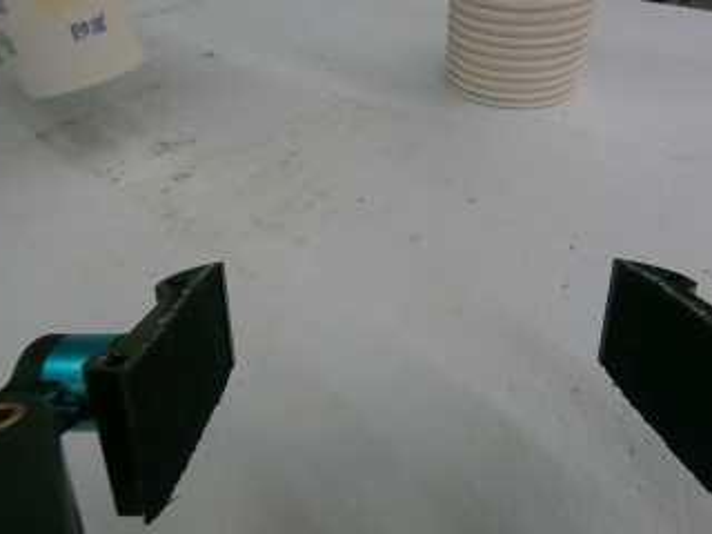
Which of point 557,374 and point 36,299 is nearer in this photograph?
point 557,374

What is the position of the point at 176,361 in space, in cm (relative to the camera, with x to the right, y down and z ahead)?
(-2.8, 1.5, 7.7)

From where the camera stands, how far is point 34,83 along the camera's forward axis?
0.207 m

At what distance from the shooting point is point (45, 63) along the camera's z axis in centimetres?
20.0

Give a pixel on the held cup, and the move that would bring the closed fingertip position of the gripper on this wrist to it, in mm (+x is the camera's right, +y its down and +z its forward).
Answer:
(61, 36), offset (-129, -99, 82)

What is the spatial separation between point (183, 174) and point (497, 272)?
144 mm

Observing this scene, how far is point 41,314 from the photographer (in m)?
0.164

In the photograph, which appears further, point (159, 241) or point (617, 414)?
point (159, 241)

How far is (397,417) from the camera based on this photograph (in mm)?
129

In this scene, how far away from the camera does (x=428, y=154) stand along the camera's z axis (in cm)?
21.8

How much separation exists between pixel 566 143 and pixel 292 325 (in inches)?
5.96

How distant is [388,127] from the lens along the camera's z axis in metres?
0.237

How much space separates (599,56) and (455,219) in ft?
0.589

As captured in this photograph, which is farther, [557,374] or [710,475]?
[557,374]

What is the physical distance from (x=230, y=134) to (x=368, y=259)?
0.116 m

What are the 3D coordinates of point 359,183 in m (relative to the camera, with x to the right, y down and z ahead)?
(0.002, -0.035, 0.205)

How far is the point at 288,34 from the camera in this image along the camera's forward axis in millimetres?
338

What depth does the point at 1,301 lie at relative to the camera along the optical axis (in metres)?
0.170
